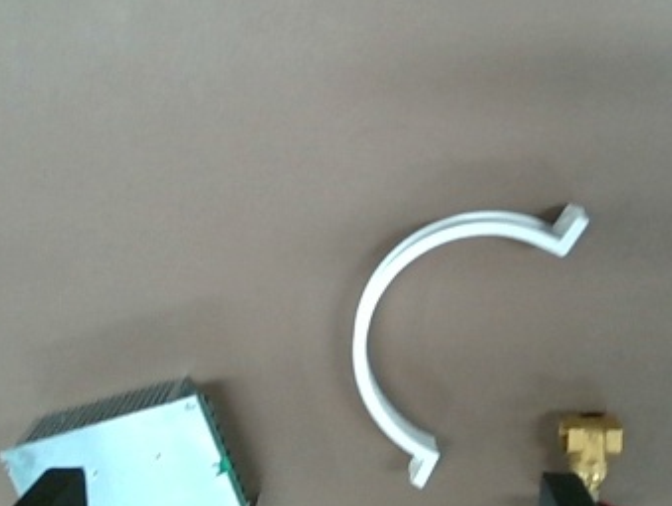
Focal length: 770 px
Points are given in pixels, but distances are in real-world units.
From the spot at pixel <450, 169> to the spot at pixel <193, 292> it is 17.7 cm.
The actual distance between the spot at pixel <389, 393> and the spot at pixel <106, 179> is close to 22.3 cm.
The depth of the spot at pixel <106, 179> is 46.8 cm.
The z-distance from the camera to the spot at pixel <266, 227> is 47.2 cm.
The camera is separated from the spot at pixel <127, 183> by 46.8 cm.
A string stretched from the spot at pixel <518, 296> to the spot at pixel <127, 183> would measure 25.0 cm.
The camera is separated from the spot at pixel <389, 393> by 50.0 cm.
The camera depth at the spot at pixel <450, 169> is 45.8 cm.
